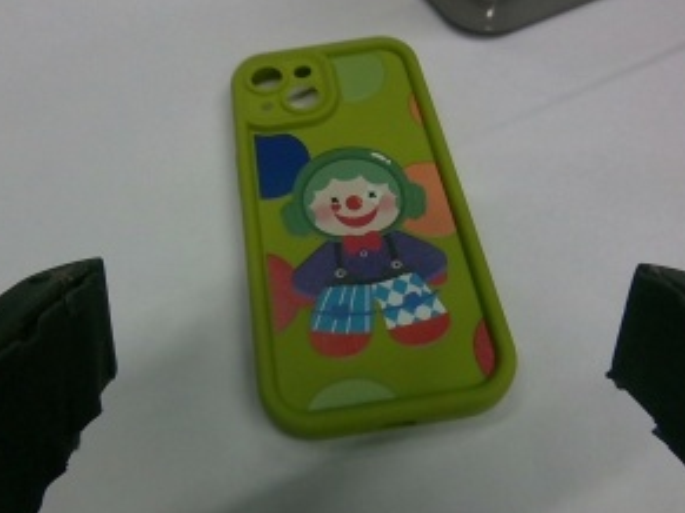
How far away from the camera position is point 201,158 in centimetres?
19.9

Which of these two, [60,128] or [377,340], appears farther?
[60,128]

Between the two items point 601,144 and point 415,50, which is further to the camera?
point 415,50

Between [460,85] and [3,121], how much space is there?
194 mm

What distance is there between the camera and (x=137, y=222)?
0.613ft

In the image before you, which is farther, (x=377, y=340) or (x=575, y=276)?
(x=575, y=276)

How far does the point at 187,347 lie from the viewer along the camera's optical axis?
0.165m

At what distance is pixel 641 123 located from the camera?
0.203 m

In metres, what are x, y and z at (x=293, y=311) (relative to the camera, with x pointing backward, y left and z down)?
(-0.159, 0.016, 0.017)

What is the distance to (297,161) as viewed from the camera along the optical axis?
0.184 m

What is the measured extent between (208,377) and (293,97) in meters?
0.109

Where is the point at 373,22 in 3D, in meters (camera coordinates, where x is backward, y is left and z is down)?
(-0.232, -0.014, -0.106)

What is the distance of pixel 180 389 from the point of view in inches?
6.23

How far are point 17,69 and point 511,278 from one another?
231 millimetres

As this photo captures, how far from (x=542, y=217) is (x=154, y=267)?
0.139 meters

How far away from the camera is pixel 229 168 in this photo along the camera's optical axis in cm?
19.7

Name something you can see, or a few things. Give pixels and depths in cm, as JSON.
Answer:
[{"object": "case", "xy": [358, 229], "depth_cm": 17.1}]

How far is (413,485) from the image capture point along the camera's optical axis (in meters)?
0.145
